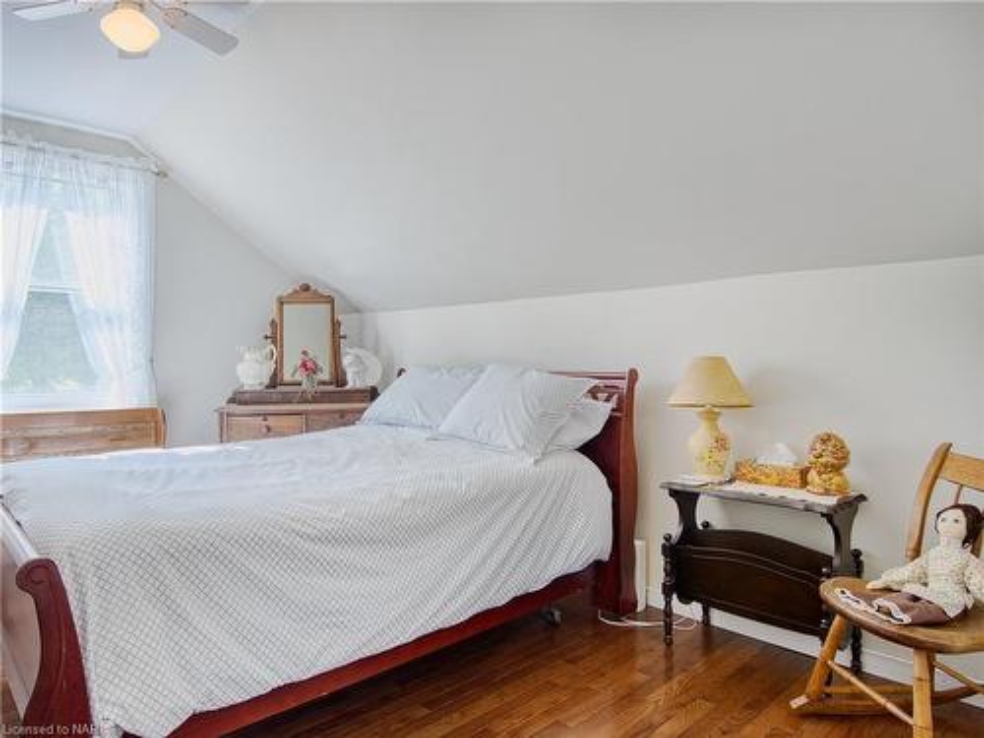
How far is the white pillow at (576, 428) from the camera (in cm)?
283.1
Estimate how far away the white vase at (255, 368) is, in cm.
410.2
